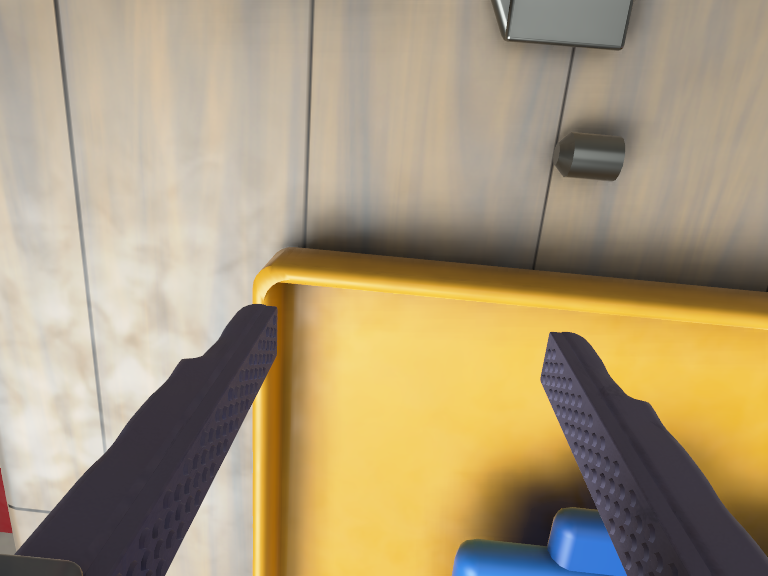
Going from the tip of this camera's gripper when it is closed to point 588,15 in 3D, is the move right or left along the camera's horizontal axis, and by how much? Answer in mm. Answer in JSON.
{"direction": "right", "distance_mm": 93}

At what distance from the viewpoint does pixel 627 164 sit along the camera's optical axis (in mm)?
309

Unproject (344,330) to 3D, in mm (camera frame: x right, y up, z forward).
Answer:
(-25, -27, 347)

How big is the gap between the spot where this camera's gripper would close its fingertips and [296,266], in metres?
0.14

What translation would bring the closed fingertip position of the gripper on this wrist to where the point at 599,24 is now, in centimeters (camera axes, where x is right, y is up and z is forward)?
(9.9, 14.8, 10.6)

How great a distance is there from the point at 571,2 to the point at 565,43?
18mm

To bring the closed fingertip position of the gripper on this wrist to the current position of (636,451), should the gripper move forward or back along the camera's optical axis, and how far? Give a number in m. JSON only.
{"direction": "back", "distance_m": 0.059}

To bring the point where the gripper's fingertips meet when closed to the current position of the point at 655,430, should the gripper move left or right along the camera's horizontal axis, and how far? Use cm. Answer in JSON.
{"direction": "right", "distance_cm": 4.9}

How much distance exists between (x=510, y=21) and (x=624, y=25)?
56 millimetres

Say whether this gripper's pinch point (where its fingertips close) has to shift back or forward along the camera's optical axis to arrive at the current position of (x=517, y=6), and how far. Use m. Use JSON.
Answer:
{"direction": "forward", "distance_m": 0.105}

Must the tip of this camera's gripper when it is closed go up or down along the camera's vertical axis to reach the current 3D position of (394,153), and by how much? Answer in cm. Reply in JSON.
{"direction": "up", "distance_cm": 9.4}

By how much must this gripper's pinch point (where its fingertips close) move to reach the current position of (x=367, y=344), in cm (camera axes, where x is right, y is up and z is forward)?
(-1.9, -1.9, 18.2)

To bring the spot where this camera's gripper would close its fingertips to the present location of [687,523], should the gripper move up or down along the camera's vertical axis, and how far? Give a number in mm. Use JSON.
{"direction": "down", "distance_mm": 22}

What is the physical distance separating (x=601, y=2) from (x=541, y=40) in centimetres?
3.2

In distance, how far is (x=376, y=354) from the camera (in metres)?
0.35

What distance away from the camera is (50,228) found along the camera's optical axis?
34.2cm

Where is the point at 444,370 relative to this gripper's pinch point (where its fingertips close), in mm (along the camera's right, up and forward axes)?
(31, -36, 185)

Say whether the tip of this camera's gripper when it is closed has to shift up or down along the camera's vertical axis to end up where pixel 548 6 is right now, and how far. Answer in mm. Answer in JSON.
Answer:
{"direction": "up", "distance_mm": 156}

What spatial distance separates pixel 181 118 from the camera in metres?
0.32

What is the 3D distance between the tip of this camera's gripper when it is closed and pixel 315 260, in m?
0.15
